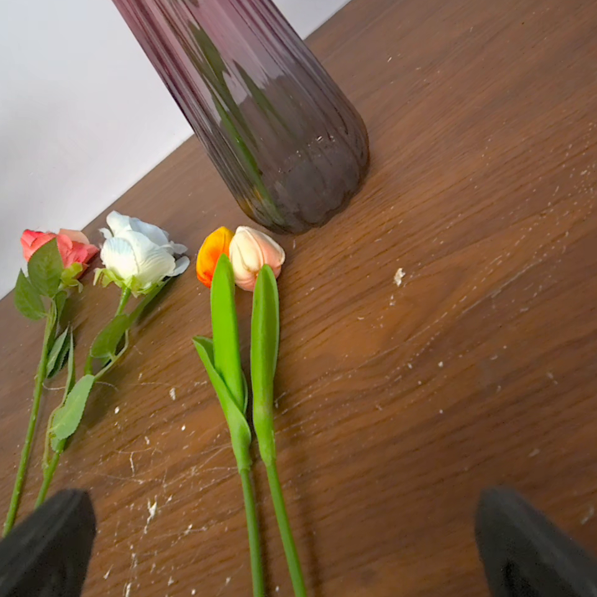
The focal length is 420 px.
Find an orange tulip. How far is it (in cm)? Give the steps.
Position in the image: (215, 246)
Edges: (198, 279), (227, 228)
Apparent size = √((227 - 198)² + (279 - 228)²) = 59 px
True size ≈ 4.2 cm
Depth = focal length × true size / apparent size = 420 × 4.2 / 59 = 29.9 cm
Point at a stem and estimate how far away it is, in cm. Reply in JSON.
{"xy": [273, 477], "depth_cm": 19.5}
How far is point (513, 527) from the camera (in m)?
0.081
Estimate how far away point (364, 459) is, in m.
0.190
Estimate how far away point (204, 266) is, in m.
0.303
